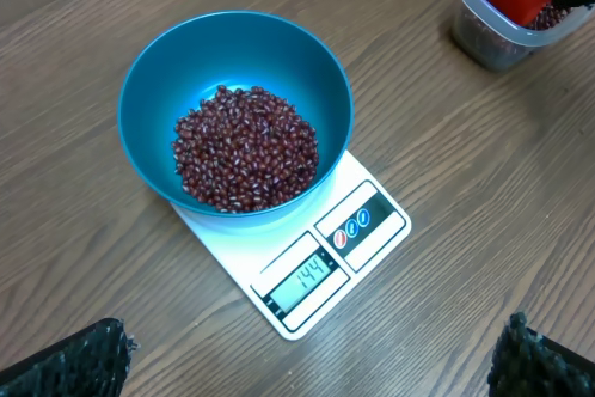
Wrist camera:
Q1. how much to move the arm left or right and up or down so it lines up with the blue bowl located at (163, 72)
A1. left by 12.2 centimetres / up by 3.2 centimetres

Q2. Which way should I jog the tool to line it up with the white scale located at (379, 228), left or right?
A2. right

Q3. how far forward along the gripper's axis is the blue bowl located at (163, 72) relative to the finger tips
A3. 24.8 centimetres

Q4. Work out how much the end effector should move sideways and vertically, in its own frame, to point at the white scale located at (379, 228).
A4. right by 5.4 centimetres / down by 10.0 centimetres

